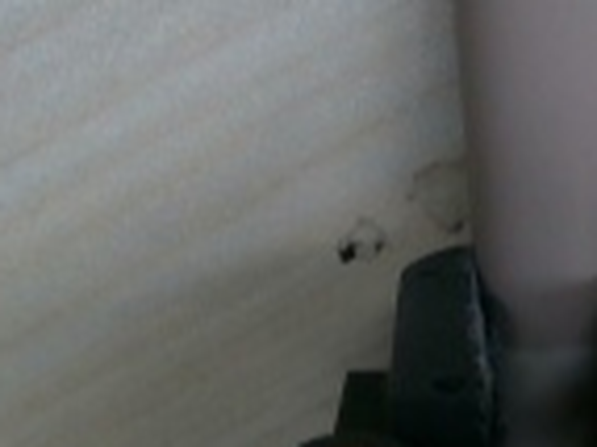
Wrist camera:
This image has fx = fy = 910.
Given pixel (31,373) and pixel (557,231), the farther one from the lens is pixel (31,373).
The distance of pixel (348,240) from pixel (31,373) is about 4.2 centimetres.
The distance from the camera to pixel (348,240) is 11.3 centimetres.
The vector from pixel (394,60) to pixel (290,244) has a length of 2.6 centimetres.
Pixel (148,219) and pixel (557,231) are 5.4 centimetres apart.
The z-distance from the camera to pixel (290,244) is 11.4 centimetres.
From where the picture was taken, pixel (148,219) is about 11.6 centimetres away.
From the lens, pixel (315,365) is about 11.4 centimetres away.
